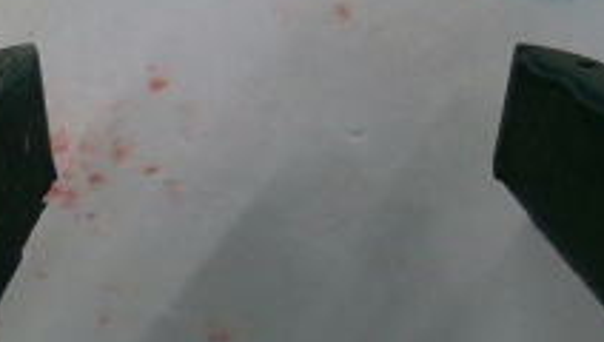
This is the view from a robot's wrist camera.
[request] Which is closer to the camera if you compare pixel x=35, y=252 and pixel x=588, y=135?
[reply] pixel x=588, y=135
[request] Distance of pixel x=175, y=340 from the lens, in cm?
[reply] roughly 12.2 centimeters
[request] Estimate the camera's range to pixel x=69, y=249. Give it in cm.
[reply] roughly 13.1 centimeters
